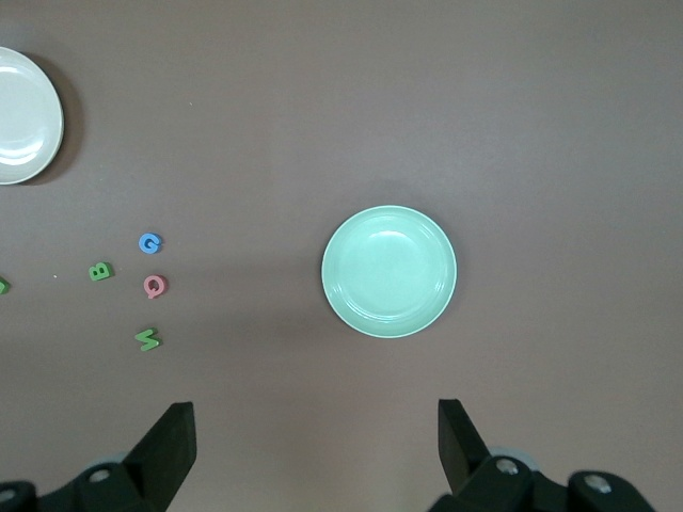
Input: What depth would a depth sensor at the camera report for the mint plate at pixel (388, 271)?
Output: Roughly 24.7 inches.
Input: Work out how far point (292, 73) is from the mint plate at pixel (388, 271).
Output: Roughly 12.8 inches.
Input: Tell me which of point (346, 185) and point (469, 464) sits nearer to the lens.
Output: Point (469, 464).
